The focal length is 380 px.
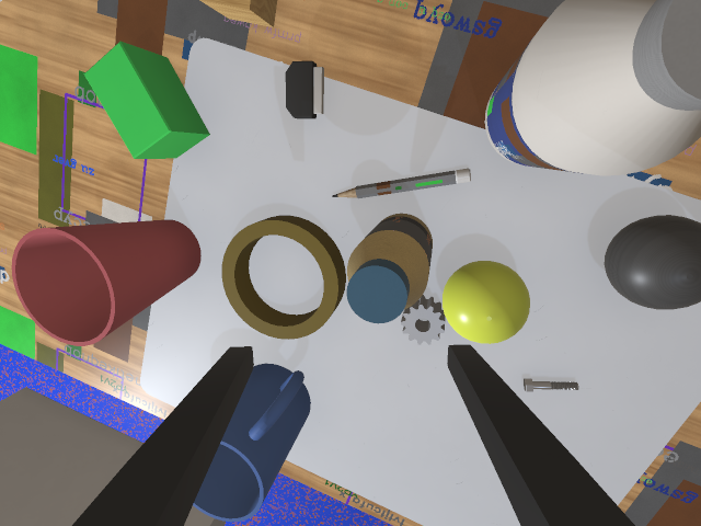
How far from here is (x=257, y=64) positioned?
0.280 metres

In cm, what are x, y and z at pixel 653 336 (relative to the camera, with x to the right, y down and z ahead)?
(21.4, 5.2, 26.6)

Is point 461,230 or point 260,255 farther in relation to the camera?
point 260,255

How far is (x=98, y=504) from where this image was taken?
7.4 centimetres

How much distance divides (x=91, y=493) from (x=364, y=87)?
4.640 ft

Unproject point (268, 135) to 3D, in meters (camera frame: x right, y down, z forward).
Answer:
(-0.063, -0.099, 0.292)

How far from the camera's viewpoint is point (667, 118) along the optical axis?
102 mm

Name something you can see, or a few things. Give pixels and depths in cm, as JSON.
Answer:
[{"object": "ball", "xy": [485, 301], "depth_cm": 23.2}, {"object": "gear", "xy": [424, 327], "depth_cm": 29.2}, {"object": "pencil", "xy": [408, 184], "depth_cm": 26.9}, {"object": "mug", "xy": [263, 453], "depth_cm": 26.8}, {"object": "bottle", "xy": [389, 269], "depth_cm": 17.9}, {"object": "plug", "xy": [305, 90], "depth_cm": 26.7}]

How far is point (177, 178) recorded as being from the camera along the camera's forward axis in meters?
0.321

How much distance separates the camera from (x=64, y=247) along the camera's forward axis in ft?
0.885

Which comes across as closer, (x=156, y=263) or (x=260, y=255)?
(x=156, y=263)

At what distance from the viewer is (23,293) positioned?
0.832 ft

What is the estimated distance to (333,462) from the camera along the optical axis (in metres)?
0.364

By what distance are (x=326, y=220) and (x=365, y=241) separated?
9.4 cm

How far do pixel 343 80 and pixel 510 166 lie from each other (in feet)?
0.435

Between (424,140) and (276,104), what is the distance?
0.115 metres

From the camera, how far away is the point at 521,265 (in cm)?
27.4

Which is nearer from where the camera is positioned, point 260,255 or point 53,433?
point 260,255
